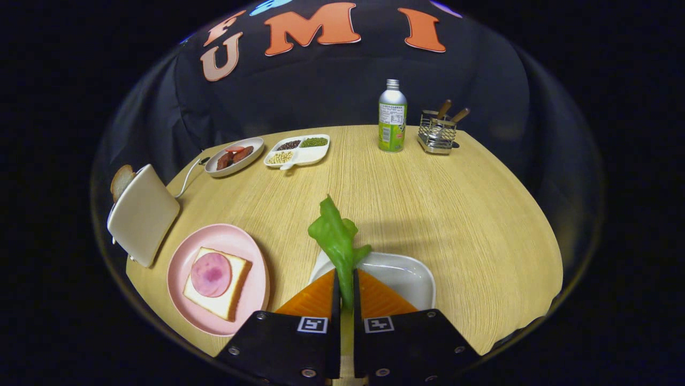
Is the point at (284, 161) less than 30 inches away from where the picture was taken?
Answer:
yes
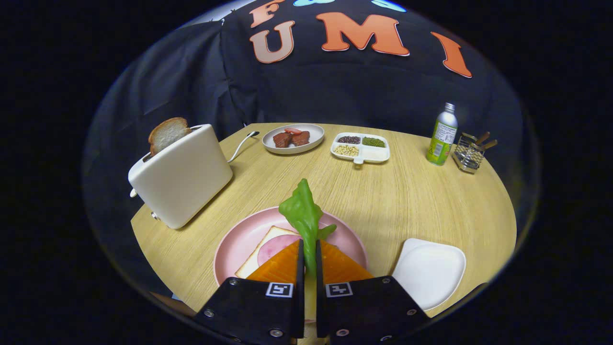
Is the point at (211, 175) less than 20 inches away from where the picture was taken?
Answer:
yes
